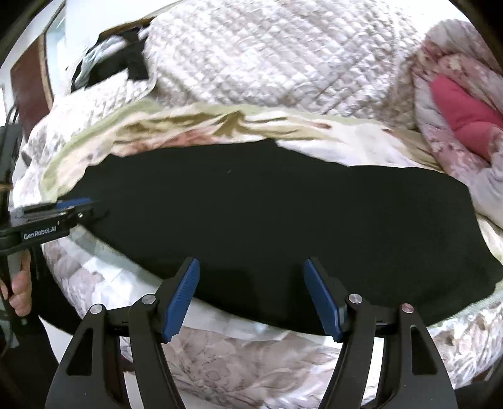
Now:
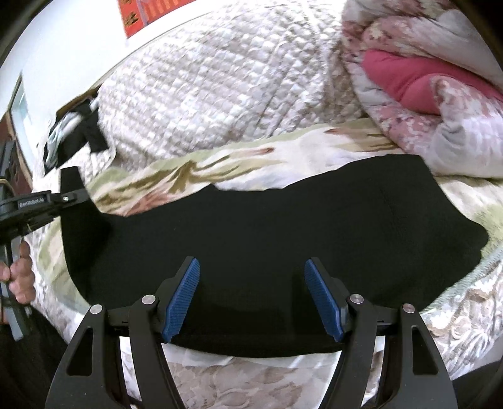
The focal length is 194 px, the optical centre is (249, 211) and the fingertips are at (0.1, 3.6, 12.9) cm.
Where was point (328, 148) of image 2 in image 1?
[387, 145]
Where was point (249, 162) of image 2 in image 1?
[308, 131]
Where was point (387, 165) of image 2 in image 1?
[439, 182]
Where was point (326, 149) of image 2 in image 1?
[385, 146]
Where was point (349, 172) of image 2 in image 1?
[407, 175]
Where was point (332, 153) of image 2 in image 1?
[392, 151]
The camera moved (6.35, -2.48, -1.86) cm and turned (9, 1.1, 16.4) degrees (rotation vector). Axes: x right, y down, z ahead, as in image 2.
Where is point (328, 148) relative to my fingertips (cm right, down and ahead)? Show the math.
In image 1: (387, 145)
Lens distortion: too large to triangulate
Estimated depth ≈ 30.4 cm
Right of the camera ≈ 13.5 cm
Down from the camera ≈ -10.9 cm
Offset = (right, down, depth) - fingertips = (13.5, -10.9, 30.4) - (0.1, 3.6, 12.9) = (13.4, -14.5, 17.5) cm
Is that point where the fingertips would close? no
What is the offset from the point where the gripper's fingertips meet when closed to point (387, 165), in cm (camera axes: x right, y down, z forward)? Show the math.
In image 1: (439, 182)
Lens distortion: too large to triangulate
Estimated depth ≈ 18.1 cm
Right of the camera ≈ 16.1 cm
Down from the camera ≈ -5.3 cm
Offset = (right, down, depth) - fingertips = (16.1, -5.3, 18.1) - (0.1, 3.6, 12.9) = (16.0, -8.9, 5.2) cm
Is that point where the fingertips would close? no
